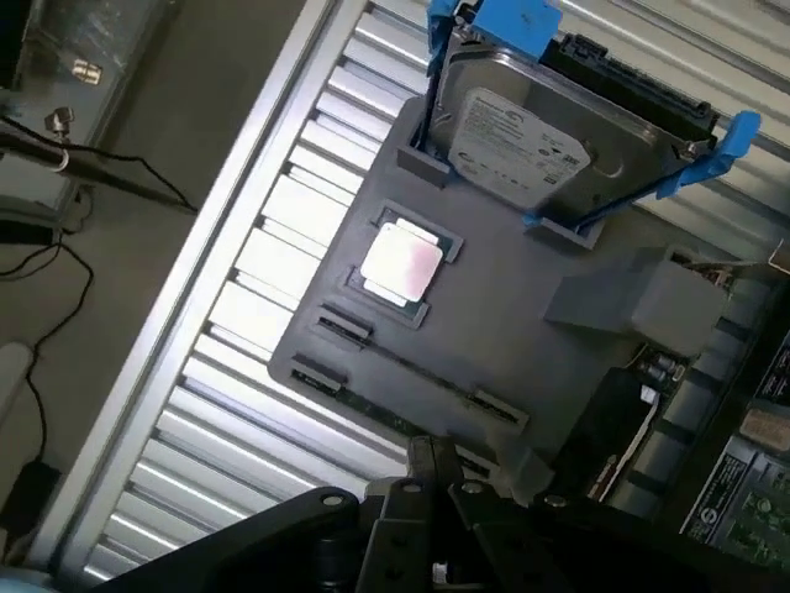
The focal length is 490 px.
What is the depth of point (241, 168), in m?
0.322
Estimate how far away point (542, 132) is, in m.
0.201
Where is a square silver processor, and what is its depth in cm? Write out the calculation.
Pixel: (404, 256)
Endpoints: (384, 298), (419, 227)
Size in pixels = sqrt((419 - 384)**2 + (298 - 227)**2) = 79 px
Actual size ~ 4.9 cm
Depth = focal length * actual size / size in pixels = 490 * 4.9 / 79 = 30.4 cm
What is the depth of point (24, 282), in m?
1.250
